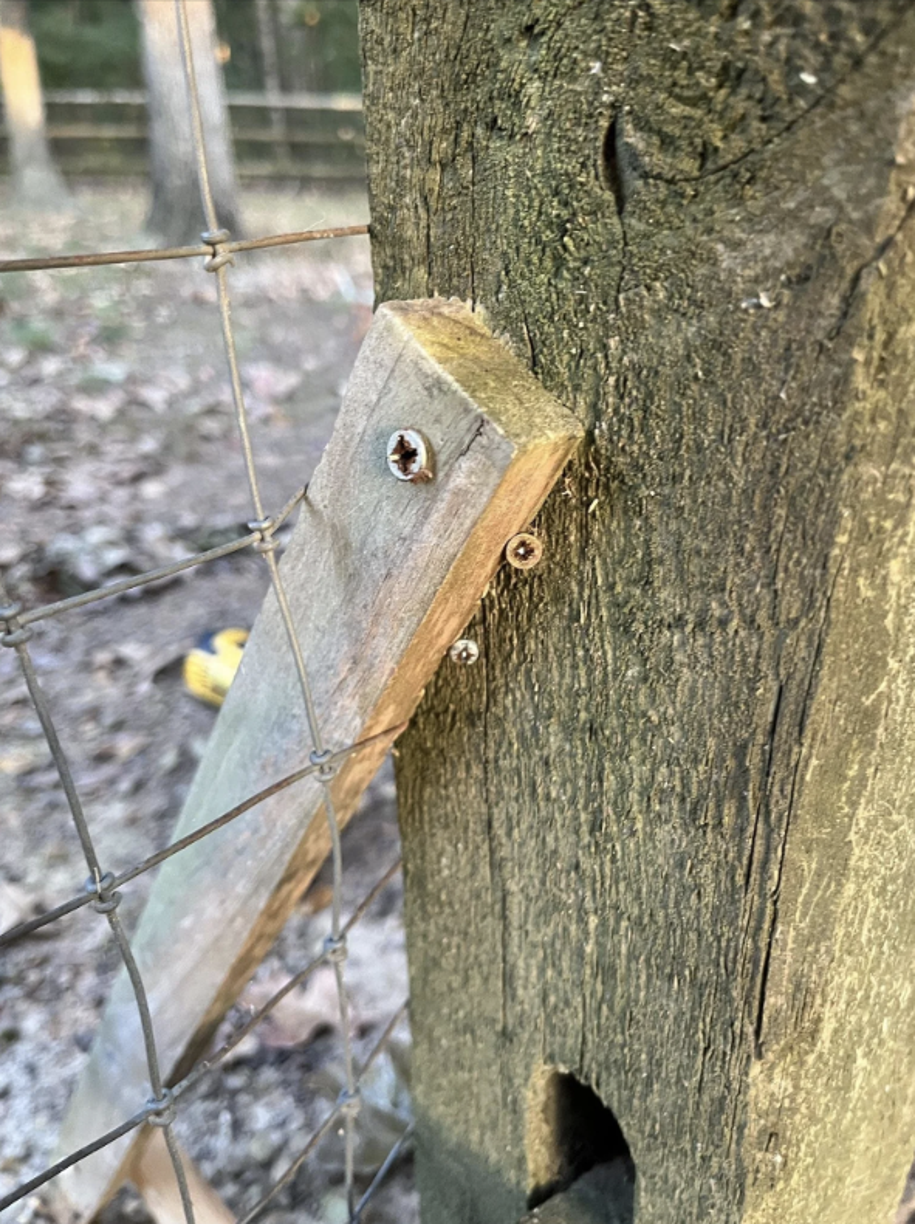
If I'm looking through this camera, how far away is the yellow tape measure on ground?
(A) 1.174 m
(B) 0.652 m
(A)

